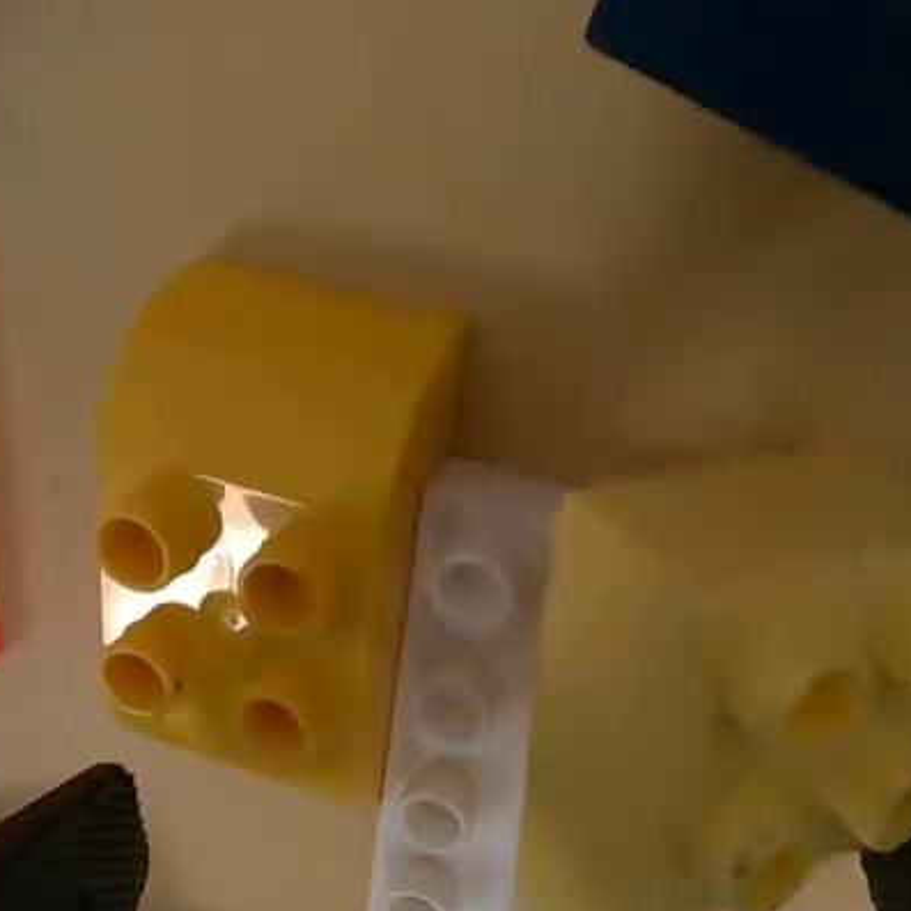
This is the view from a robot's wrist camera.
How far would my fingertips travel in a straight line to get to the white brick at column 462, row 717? roughly 1 cm
